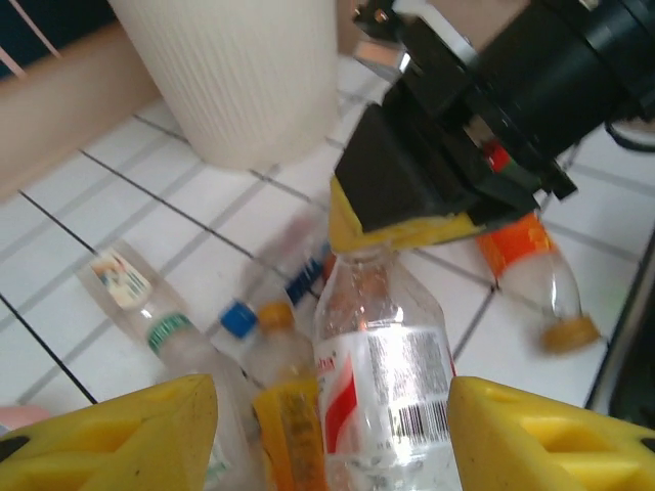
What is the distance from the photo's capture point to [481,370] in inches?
13.18

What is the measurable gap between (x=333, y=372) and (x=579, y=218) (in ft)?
1.21

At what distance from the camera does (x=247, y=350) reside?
0.37 meters

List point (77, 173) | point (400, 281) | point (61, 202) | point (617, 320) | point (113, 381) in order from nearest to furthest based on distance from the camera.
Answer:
point (400, 281) → point (617, 320) → point (113, 381) → point (61, 202) → point (77, 173)

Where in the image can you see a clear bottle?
(384, 378)

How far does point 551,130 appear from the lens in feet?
0.49

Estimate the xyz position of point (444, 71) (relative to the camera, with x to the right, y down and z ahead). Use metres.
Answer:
(0.043, -0.063, 0.144)

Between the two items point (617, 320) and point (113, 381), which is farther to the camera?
point (113, 381)

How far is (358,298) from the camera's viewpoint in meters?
0.18

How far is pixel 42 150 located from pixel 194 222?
1.029 ft

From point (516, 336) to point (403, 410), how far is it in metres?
0.23

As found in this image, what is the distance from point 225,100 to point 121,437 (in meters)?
0.42

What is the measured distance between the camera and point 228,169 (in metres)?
0.53

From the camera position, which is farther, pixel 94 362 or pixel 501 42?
pixel 94 362

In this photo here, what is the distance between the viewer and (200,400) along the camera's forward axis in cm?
8.4

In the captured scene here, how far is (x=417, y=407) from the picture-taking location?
158 mm

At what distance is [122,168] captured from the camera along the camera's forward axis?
0.57 m

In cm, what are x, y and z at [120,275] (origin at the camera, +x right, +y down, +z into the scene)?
(-18.9, 2.6, 37.1)
